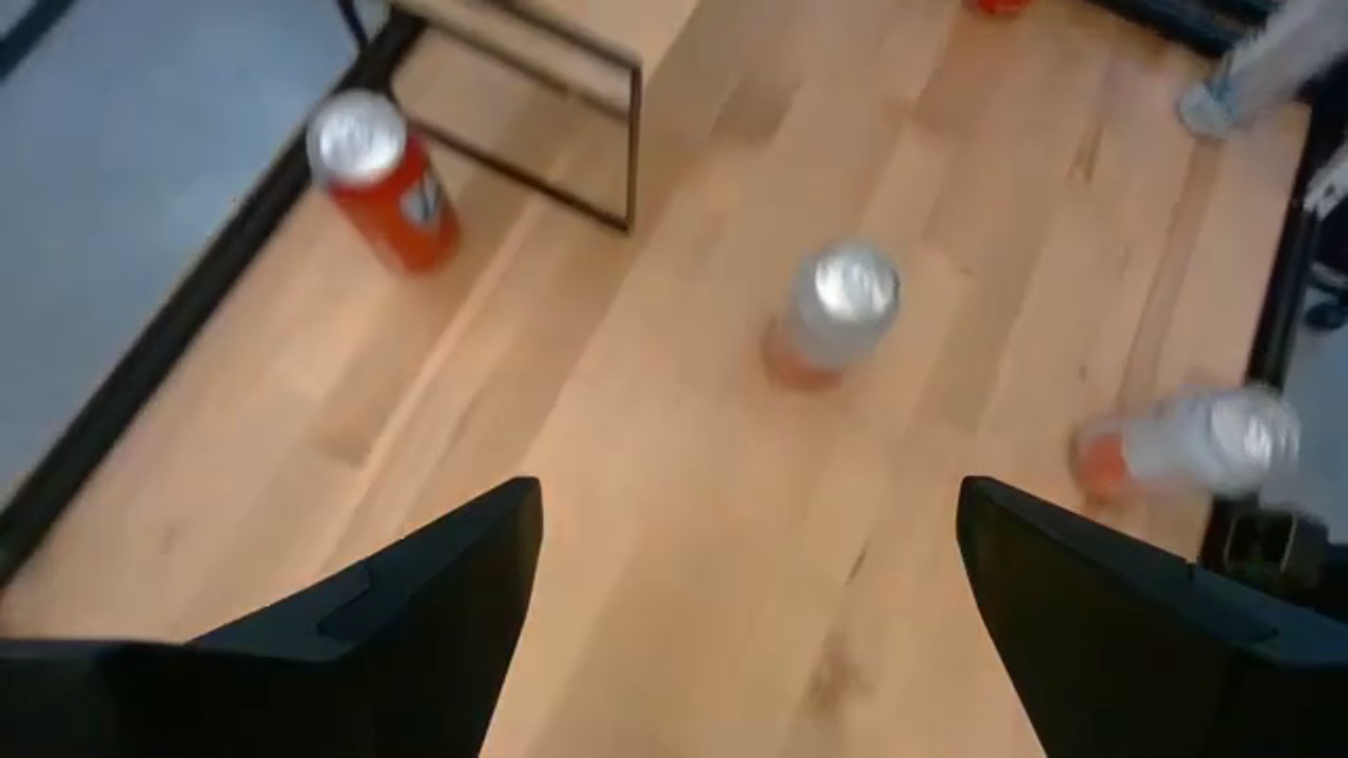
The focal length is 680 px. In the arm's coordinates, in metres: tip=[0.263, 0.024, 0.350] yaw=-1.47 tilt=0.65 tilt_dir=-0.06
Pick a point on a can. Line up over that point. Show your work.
Can: at (367, 154)
Where the gripper would land: (634, 572)
Gap right in the picture ≈ -0.158 m
Gap up in the picture ≈ 0.222 m
Picture right, in the arm's axes = (cos(yaw), sin(yaw)) = (cos(-1.47), sin(-1.47)) = (0.101, -0.995)
Picture up, in the arm's axes = (-sin(yaw), cos(yaw)) = (0.995, 0.101)
Move = gap right * picture right + gap up * picture up = -0.158 * (0.101, -0.995) + 0.222 * (0.995, 0.101) = (0.205, 0.180) m
Target = tip + move = (0.263, 0.024) + (0.205, 0.180) = (0.468, 0.204) m
Distance to move = sqrt(0.205^2 + 0.180^2) = 0.273 m
Already lined up (within 0.02 m)? 0.273 >= 0.02, so no
